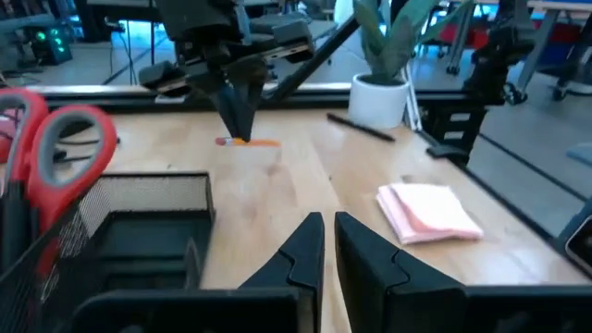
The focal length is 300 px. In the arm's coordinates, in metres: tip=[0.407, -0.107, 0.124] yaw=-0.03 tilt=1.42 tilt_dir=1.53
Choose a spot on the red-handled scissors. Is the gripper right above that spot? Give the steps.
Red-handled scissors: pixel (35, 191)
Where the gripper would land: below the image
Gap right in the image ≈ -0.141 m
Gap up in the image ≈ 0.037 m
Image right, in the arm's axes = (cos(yaw), sin(yaw)) = (cos(-0.03), sin(-0.03)) = (1.000, -0.030)
Image up, in the arm's axes = (-sin(yaw), cos(yaw)) = (0.030, 1.000)
Move = gap right × image right + gap up × image up = -0.141 × (1.000, -0.030) + 0.037 × (0.030, 1.000) = (-0.140, 0.041) m
Goal = tip + move = (0.407, -0.107) + (-0.140, 0.041) = (0.267, -0.066) m
Distance to move = √((-0.140)² + 0.041²) = 0.146 m
Lined up (within 0.02 m)? 0.146 ≥ 0.02, so no
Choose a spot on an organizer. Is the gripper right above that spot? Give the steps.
Organizer: pixel (126, 241)
Where the gripper would land: below the image
Gap right in the image ≈ -0.159 m
Gap up in the image ≈ 0.116 m
Image right, in the arm's axes = (cos(yaw), sin(yaw)) = (cos(-0.03), sin(-0.03)) = (1.000, -0.030)
Image up, in the arm's axes = (-sin(yaw), cos(yaw)) = (0.030, 1.000)
Move = gap right × image right + gap up × image up = -0.159 × (1.000, -0.030) + 0.116 × (0.030, 1.000) = (-0.156, 0.121) m
Goal = tip + move = (0.407, -0.107) + (-0.156, 0.121) = (0.251, 0.014) m
Distance to move = √((-0.156)² + 0.121²) = 0.197 m
Lined up (within 0.02 m)? 0.197 ≥ 0.02, so no
